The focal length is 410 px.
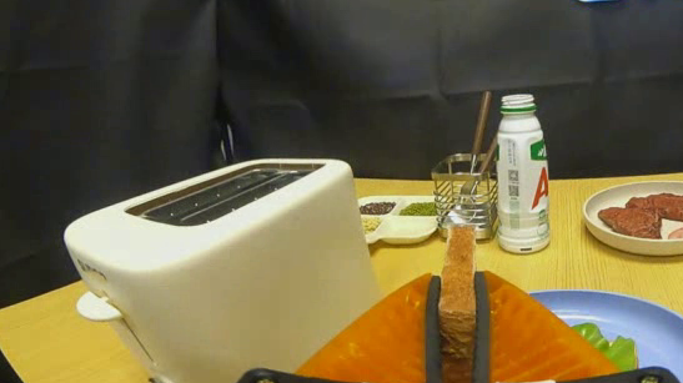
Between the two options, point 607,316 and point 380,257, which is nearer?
point 607,316

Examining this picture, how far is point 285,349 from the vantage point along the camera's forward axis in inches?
9.54

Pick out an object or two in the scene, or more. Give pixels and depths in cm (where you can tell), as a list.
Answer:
- blue plate [681,349]: 19.5 cm
- wire holder [465,193]
- leafy greens [606,344]
- small divided dish [397,218]: 58.8 cm
- round plate [614,237]: 38.0 cm
- white toaster [237,262]: 21.7 cm

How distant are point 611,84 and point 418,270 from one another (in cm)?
54.2

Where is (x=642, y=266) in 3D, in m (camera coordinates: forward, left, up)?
(0.346, -0.306, -0.110)

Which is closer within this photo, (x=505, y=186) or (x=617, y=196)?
(x=505, y=186)

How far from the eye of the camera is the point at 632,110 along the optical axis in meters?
0.61

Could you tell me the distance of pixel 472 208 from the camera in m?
0.52

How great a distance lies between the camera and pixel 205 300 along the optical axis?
0.649 feet

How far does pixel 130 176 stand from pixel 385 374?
920 millimetres

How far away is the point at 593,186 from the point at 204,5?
101.6cm

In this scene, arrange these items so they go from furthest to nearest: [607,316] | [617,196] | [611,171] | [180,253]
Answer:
[611,171]
[617,196]
[607,316]
[180,253]

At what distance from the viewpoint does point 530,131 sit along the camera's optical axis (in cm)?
40.3

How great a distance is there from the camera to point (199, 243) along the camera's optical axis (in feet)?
0.66

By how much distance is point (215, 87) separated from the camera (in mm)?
1014

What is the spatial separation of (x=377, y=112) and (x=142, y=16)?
0.62 metres

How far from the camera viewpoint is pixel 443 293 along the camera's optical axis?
0.420 ft

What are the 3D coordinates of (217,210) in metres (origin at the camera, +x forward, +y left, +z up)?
(0.250, 0.078, -0.016)
